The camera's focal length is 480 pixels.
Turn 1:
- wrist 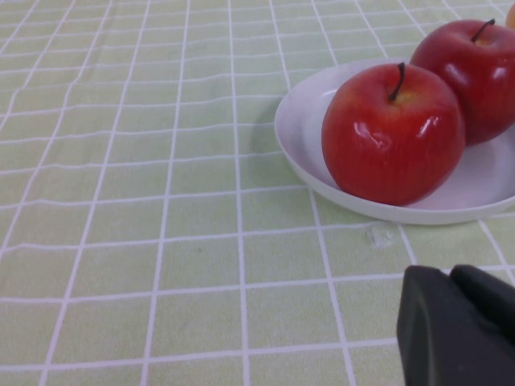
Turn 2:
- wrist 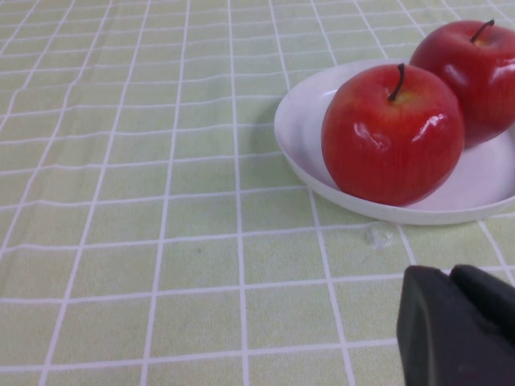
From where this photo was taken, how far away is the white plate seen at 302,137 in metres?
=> Approximately 0.365 meters.
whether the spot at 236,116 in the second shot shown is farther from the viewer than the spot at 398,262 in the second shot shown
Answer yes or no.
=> Yes.
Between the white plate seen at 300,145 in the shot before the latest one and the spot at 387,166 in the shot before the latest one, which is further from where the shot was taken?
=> The farther one is the white plate seen at 300,145 in the shot before the latest one.
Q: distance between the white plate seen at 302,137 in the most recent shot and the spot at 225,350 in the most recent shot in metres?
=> It's about 0.180 meters.
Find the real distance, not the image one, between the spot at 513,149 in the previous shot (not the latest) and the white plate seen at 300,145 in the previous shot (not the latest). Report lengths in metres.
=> 0.146 meters
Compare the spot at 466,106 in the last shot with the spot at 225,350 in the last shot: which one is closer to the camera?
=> The nearer one is the spot at 225,350 in the last shot.
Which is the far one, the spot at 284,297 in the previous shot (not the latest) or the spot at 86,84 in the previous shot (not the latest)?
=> The spot at 86,84 in the previous shot (not the latest) is farther.
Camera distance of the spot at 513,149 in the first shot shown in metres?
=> 0.337 meters, roughly.
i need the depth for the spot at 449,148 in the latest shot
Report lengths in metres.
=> That's 0.265 meters.
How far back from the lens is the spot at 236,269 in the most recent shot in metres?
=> Maybe 0.281 meters.
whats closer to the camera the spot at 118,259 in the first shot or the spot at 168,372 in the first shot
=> The spot at 168,372 in the first shot is closer.
